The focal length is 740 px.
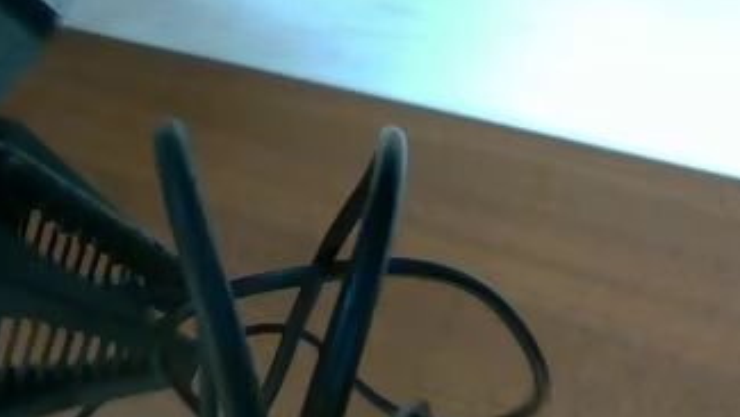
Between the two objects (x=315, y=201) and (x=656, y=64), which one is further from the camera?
(x=315, y=201)

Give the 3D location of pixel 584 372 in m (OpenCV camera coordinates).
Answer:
(0.148, 0.115, 0.540)

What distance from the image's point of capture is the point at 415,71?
0.649 meters

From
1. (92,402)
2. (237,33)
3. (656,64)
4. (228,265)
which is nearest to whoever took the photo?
(92,402)

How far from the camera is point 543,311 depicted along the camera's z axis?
0.567m

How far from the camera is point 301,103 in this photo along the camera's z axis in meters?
0.713

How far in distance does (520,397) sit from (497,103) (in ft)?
0.801

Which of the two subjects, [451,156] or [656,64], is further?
[451,156]

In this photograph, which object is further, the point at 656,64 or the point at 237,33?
the point at 237,33

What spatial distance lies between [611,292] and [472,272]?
0.100m

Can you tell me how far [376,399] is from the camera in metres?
0.550

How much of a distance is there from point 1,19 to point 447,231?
493mm

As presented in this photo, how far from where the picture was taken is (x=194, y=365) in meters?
0.211

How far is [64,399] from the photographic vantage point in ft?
0.653

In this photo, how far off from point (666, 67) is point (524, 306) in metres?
0.194

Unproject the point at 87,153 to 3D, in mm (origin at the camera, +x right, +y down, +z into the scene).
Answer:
(-292, -56, 736)

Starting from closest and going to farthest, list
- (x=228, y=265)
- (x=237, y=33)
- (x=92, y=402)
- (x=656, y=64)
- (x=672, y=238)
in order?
(x=92, y=402), (x=656, y=64), (x=672, y=238), (x=228, y=265), (x=237, y=33)

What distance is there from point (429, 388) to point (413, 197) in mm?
165

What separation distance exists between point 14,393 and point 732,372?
47.6 centimetres

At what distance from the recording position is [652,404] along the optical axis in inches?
20.52

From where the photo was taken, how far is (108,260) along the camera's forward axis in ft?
0.719

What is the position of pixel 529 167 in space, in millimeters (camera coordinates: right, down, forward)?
(129, -34, 631)

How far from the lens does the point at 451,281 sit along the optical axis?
58.7 cm
